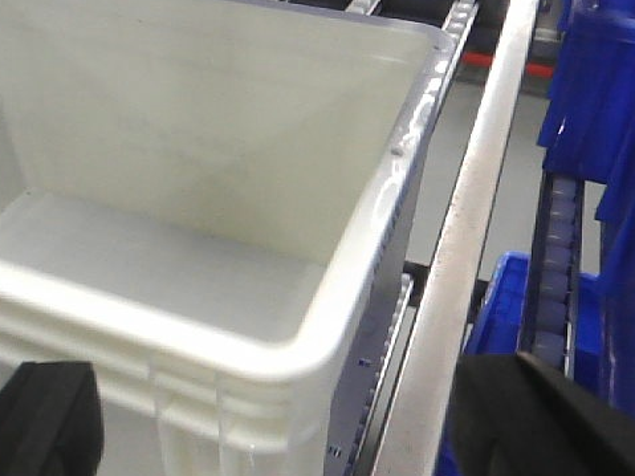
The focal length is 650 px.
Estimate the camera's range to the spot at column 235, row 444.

252 millimeters.

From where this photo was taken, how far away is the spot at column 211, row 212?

572 millimeters.

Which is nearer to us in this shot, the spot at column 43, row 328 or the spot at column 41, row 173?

The spot at column 43, row 328.

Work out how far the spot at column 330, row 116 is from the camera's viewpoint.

475 millimeters.

